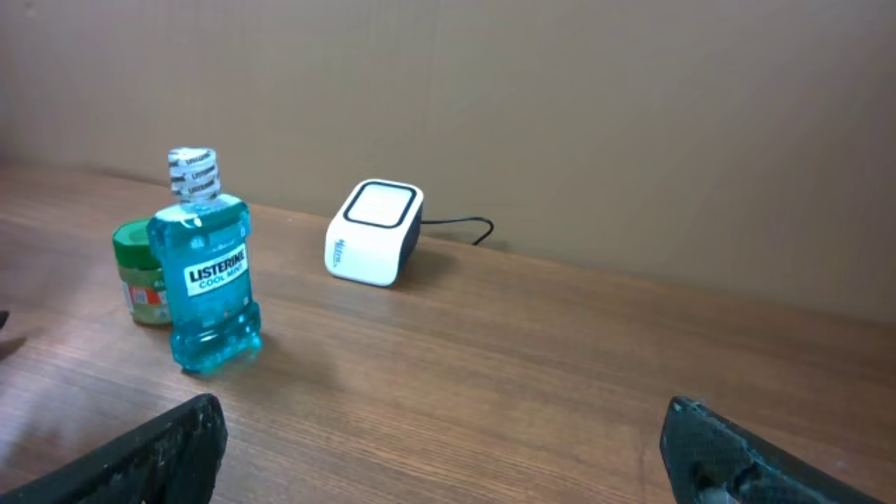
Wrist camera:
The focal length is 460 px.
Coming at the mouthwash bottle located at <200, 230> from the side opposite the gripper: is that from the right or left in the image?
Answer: left
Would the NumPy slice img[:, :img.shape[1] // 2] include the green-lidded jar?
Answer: yes
